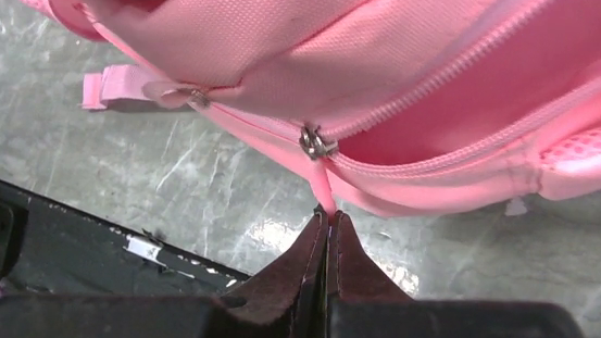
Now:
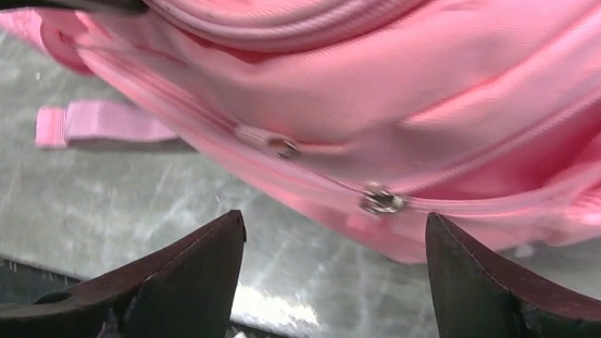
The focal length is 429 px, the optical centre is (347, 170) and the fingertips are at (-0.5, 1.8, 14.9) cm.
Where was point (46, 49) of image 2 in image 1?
[58, 20]
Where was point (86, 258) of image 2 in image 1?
[114, 204]
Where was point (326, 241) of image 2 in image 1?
[310, 193]
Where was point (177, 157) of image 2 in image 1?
[183, 113]
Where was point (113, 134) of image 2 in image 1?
[134, 94]
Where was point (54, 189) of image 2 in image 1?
[91, 144]
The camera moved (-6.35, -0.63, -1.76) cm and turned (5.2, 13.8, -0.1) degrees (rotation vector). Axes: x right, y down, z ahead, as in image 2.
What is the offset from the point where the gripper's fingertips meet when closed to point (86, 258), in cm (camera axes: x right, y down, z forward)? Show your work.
Match in image 1: (114, 204)
Lens distortion: small
Without the rotation = (114, 204) rotated by (-5.2, -13.8, 0.1) degrees = (-48, 253)
Shift in x = -48 - 86 = -134 px
Pixels from centre = -48 - 347 = -395 px
Depth = (focal length · move right - pixels from centre · move ahead) / shift = (429 · (-6.35) - (-395) · (-1.76)) / (-134) = (-2724.15 - 695.2) / (-134) = -3419.35 / (-134) = 25.5 cm
Right of the camera ≈ -15.7 cm
Down from the camera ≈ 5.3 cm
From the fingertips = (right, down, depth) - fingertips = (-15.7, 5.3, 25.5) - (-0.5, 1.8, 14.9) = (-15.2, 3.5, 10.6) cm
If I closed now, would that point be between the fingertips? no
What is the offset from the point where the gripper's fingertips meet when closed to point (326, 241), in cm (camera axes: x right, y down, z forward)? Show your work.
Match in image 1: (310, 193)
Lens distortion: small
Without the rotation = (310, 193) rotated by (-5.2, -13.8, 0.1) degrees = (201, 235)
Shift in x = 201 - 326 = -125 px
Pixels from centre = 201 - 347 = -146 px
Depth = (focal length · move right - pixels from centre · move ahead) / shift = (429 · (-6.35) - (-146) · (-1.76)) / (-125) = (-2724.15 - 256.96) / (-125) = -2981.11 / (-125) = 23.8 cm
Right of the camera = (x - centre x) · depth / focal length = (326 - 347) · 23.8 / 429 = -1.2 cm
Down from the camera = (y - centre y) · depth / focal length = (241 - 170) · 23.8 / 429 = 3.9 cm
From the fingertips = (right, down, depth) - fingertips = (-1.2, 3.9, 23.8) - (-0.5, 1.8, 14.9) = (-0.7, 2.1, 8.9) cm
If I closed now, would that point be between the fingertips? no
